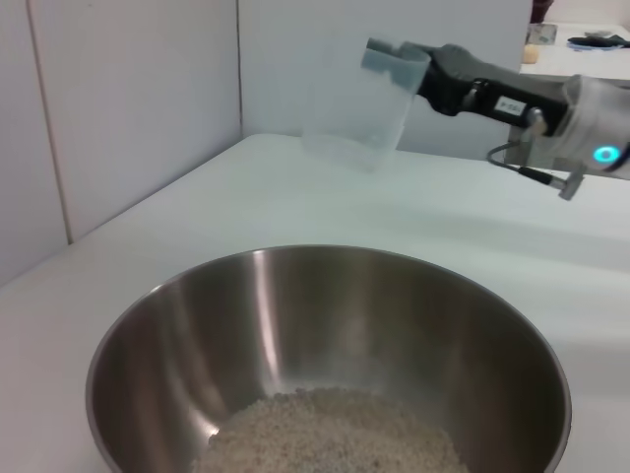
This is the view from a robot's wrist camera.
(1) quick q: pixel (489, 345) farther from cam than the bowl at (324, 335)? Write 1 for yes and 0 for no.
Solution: 0
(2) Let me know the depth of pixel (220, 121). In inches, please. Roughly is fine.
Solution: 32 inches
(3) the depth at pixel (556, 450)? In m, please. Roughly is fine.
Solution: 0.24 metres
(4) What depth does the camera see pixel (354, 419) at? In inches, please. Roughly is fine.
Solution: 14 inches
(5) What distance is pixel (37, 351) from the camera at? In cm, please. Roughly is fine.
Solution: 43 centimetres
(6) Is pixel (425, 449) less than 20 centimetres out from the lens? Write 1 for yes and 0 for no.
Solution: 0
